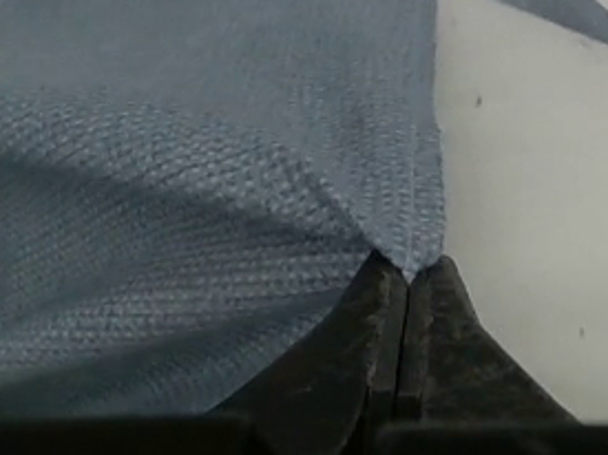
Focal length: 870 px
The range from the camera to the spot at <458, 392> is 8.4 centimetres.
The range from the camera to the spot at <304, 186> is 18.0 centimetres.
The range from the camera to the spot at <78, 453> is 3.6 centimetres.
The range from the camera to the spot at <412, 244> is 13.9 centimetres.
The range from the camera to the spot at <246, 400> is 8.5 centimetres.
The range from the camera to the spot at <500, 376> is 8.7 centimetres.
